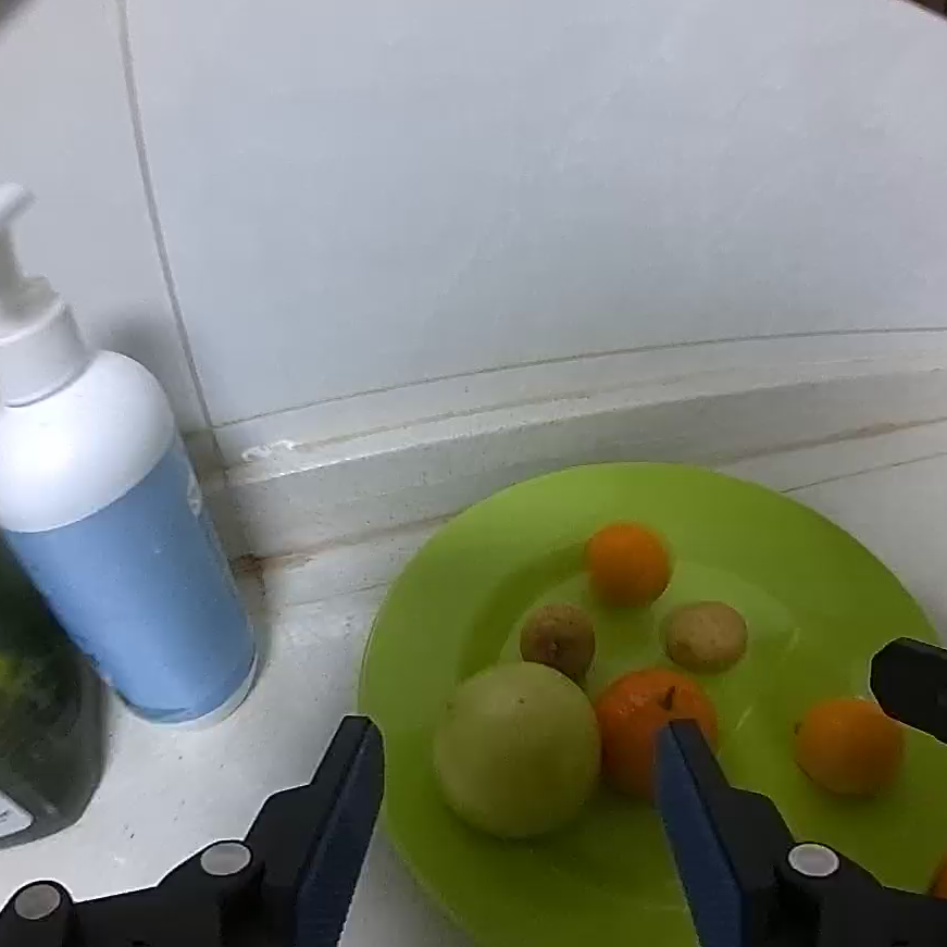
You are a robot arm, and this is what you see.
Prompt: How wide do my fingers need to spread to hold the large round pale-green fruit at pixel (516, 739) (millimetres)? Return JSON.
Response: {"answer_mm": 46}

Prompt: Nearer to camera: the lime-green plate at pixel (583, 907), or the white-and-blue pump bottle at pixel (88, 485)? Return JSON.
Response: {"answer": "white-and-blue pump bottle"}

